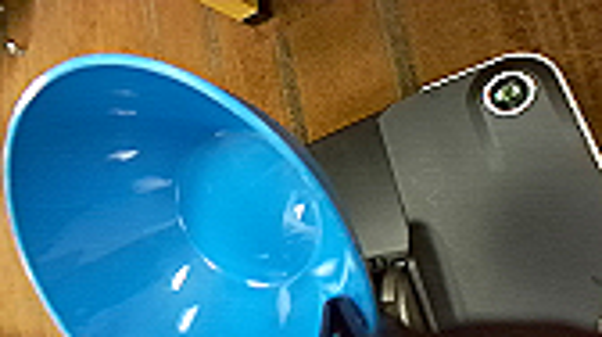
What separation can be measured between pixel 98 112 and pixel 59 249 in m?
0.073

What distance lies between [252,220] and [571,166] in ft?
1.395

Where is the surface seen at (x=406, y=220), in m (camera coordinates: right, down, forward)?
(0.162, 0.080, 0.494)

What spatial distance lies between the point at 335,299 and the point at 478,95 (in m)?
0.437

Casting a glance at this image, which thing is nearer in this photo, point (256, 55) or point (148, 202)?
point (148, 202)

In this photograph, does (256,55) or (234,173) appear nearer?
(234,173)

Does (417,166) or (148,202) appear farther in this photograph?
(417,166)

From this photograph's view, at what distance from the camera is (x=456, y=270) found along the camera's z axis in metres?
0.467

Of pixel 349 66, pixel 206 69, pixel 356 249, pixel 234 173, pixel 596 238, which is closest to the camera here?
pixel 356 249

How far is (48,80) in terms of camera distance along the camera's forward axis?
11.7 centimetres

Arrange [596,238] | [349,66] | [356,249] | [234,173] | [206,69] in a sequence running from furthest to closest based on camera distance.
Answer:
[206,69] > [349,66] > [596,238] > [234,173] > [356,249]

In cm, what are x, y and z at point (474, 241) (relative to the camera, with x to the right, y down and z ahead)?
(24.8, 10.5, 46.0)

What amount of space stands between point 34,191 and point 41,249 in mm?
28

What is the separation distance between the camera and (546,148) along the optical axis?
411mm

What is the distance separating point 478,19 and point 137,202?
707 mm

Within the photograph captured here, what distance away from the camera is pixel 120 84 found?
126 mm

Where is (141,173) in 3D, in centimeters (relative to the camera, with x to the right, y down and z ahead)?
(-8.7, 0.3, 17.9)

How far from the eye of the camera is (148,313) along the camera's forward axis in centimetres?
17.1

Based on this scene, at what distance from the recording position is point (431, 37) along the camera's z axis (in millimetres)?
696

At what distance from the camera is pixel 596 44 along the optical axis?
1.481 feet

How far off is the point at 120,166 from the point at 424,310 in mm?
452

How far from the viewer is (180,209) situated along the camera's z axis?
195mm

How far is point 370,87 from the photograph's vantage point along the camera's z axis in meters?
0.777
